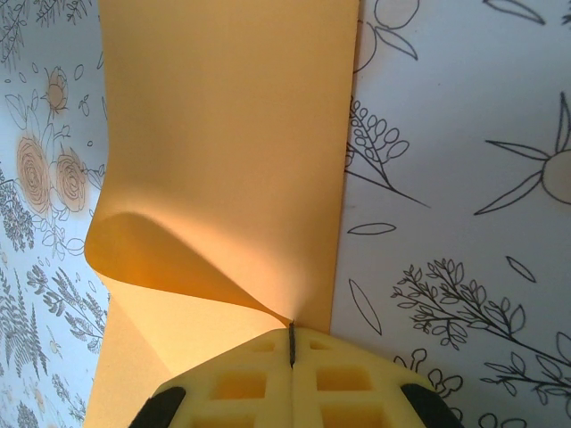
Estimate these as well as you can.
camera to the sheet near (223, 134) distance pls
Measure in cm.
9.6 cm.

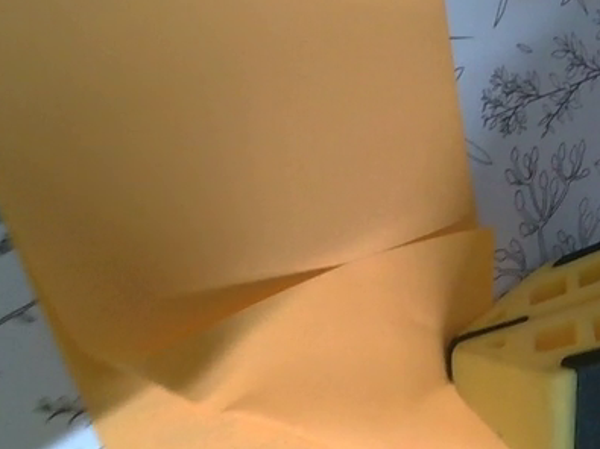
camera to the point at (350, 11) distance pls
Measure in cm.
13.0 cm.

